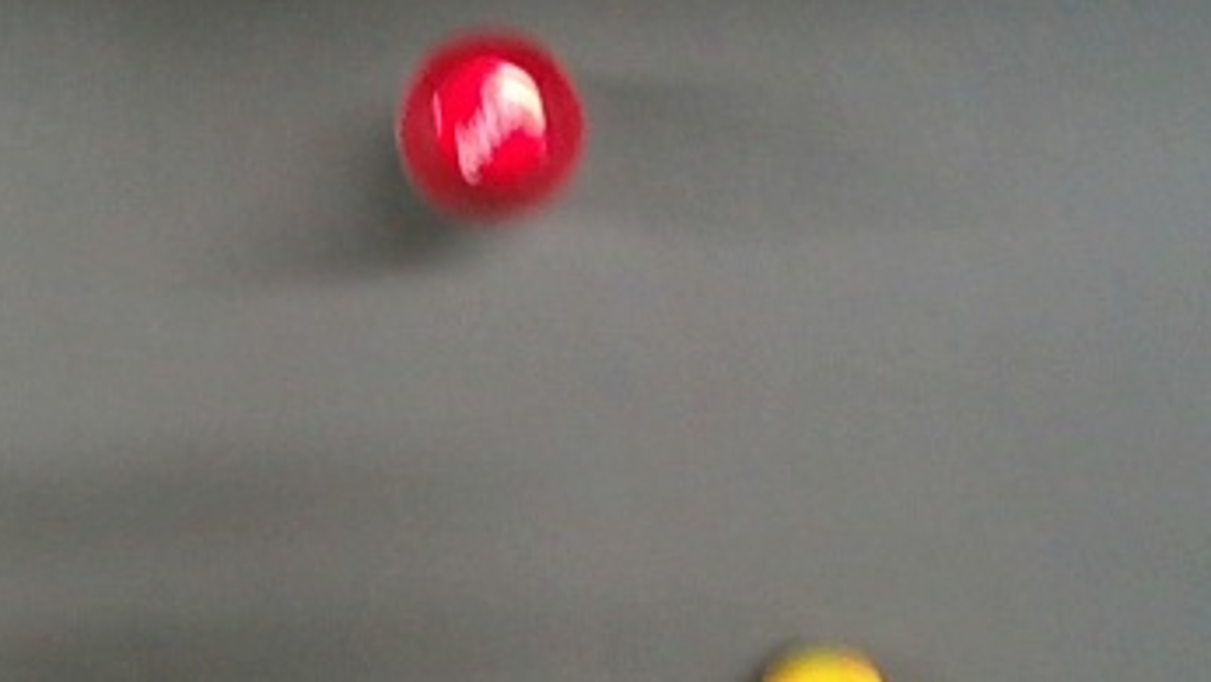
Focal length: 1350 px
I'm curious how wide the red disc is. Measure in mm. No need to be exact. Digits only.
Answer:
45
